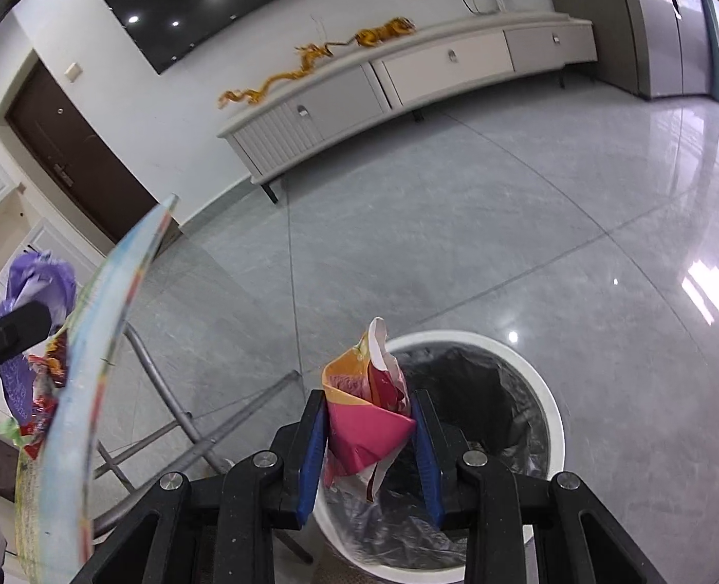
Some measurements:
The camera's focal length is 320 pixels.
Q1. How far apart, point to point, are the spot at (449, 205) and the spot at (586, 200) (cm)? Leave out the unit.
A1. 39.3

Q2. Is the camera closer to the spot at (449, 205) than to the spot at (201, 263)? Reply YES or NO.
A2. YES

Q3. does the spot at (181, 151) sit further than 70cm away from the lens
Reply YES or NO.
A3. YES

